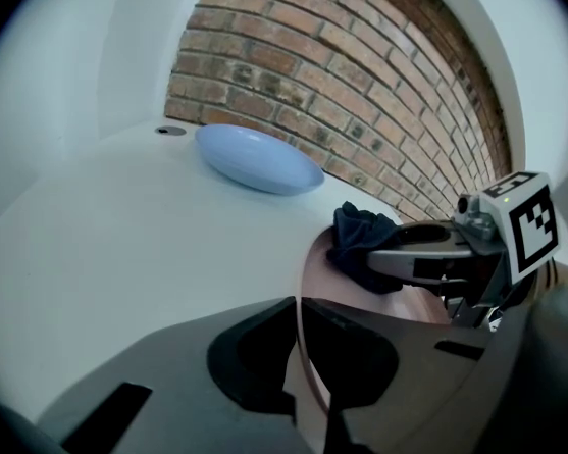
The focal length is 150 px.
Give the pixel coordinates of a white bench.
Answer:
(117,231)

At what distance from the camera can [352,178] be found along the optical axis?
45.6 centimetres

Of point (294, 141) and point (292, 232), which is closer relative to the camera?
point (292, 232)

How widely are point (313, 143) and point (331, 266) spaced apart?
35.5 cm

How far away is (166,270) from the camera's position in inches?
3.97

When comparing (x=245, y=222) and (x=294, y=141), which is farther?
(x=294, y=141)

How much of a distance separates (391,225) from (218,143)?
12.42 inches

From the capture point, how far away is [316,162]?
421 millimetres

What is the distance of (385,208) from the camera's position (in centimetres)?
48.0

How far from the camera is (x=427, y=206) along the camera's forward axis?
0.545 m

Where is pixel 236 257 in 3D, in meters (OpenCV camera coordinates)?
(-0.043, 0.027, 0.135)

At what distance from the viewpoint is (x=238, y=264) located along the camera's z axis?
0.131m

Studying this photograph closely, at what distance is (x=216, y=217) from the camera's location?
157 mm

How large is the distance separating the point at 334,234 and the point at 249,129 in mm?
320

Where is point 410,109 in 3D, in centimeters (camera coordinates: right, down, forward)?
(36.3, -34.4, 29.7)

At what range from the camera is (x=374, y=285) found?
151 millimetres

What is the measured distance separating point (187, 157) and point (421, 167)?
27.45 inches

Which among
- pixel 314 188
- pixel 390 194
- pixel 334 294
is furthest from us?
pixel 390 194
